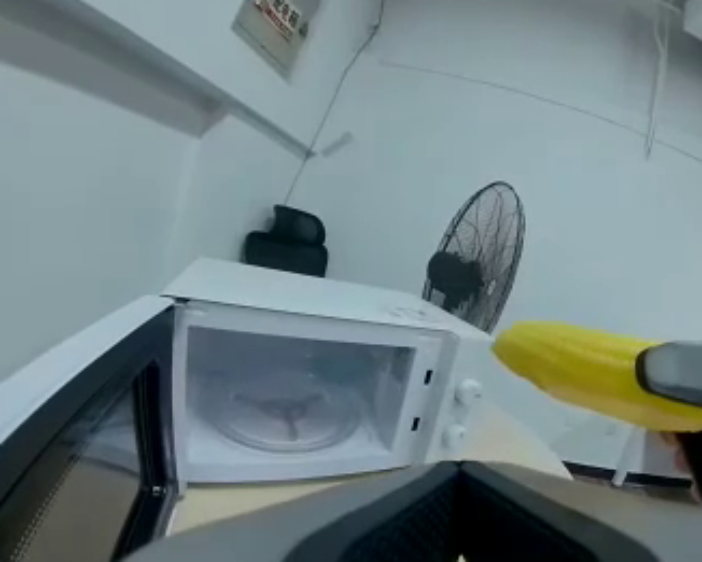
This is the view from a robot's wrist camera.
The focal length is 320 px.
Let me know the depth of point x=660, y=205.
Close to 125.8 cm.
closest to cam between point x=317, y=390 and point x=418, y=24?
Point x=317, y=390 is nearer.
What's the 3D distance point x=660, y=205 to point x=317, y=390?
They're about 196.4 cm apart.
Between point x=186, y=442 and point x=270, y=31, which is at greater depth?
Farther: point x=270, y=31
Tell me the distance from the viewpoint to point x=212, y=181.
132.4 cm.
